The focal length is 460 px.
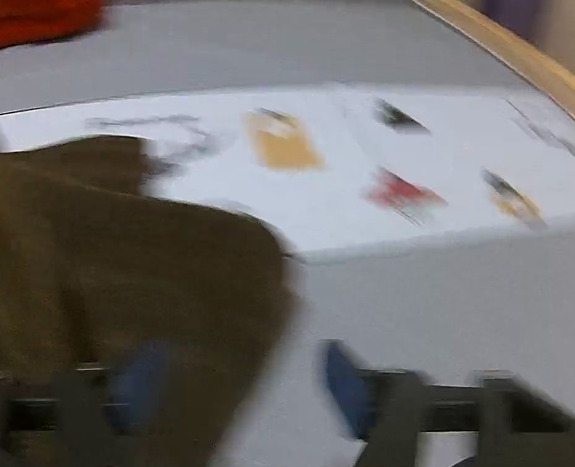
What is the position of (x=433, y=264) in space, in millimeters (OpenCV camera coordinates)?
(116, 24, 352)

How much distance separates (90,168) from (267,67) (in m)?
0.336

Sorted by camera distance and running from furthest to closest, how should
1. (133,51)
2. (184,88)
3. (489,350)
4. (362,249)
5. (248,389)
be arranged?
(133,51) → (184,88) → (362,249) → (489,350) → (248,389)

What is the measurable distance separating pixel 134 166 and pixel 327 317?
215 millimetres

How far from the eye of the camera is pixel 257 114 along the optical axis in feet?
1.671

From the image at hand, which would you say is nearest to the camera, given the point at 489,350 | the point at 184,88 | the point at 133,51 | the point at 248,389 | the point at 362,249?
the point at 248,389

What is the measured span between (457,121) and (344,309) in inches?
14.10

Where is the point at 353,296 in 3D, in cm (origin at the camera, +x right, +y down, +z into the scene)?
(4.6, 4.4, 31.9)

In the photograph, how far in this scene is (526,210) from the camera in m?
0.422

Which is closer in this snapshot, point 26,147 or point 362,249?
point 362,249

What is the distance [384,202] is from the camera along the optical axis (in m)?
0.407

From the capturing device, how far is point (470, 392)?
0.282 feet

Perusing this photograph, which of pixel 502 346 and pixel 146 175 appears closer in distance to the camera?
pixel 502 346

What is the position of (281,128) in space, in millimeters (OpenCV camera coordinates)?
(-6, -113, 488)

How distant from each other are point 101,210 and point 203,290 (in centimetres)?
9.2

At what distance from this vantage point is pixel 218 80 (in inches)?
22.54

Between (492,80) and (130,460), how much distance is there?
794 mm

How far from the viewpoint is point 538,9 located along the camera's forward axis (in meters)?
1.085

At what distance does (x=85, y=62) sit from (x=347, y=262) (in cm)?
51.4

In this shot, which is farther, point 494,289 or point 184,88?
point 184,88

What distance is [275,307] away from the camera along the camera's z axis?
0.883ft

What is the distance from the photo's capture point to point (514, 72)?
0.748m

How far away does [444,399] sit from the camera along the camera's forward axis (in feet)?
0.278
